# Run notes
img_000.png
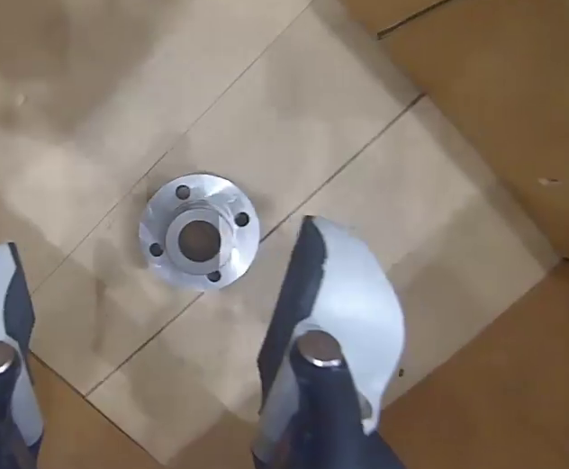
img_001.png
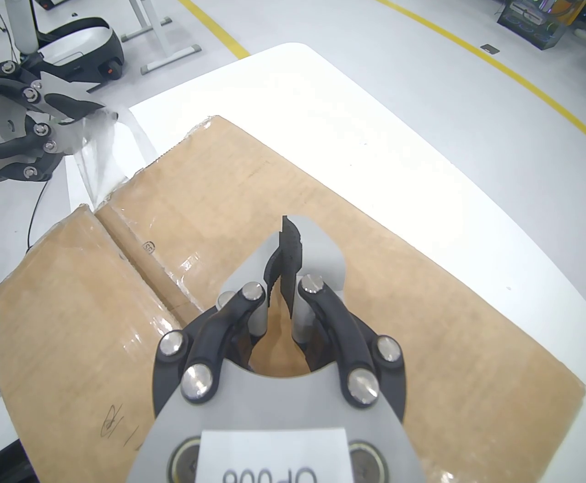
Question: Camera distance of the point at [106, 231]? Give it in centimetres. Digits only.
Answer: 14.4

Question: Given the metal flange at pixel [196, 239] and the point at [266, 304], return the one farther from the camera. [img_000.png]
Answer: point at [266, 304]

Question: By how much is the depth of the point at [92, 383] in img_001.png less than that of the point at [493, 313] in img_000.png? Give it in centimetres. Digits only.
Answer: 12.9

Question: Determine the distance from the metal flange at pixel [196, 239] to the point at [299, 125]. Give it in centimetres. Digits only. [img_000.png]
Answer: 6.8

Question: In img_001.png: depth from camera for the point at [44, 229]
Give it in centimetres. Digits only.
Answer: 111.6

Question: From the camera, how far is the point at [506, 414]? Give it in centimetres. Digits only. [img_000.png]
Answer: 19.5

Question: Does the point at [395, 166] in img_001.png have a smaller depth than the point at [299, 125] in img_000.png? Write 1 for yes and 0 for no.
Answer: 0

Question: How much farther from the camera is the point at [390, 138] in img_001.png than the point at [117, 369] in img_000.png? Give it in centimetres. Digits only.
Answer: 15.9

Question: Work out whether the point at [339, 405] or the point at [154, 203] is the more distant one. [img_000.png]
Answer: point at [154, 203]

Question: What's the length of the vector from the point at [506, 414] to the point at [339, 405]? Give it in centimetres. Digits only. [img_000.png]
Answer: 14.4

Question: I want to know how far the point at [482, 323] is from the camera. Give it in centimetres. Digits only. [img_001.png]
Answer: 11.0

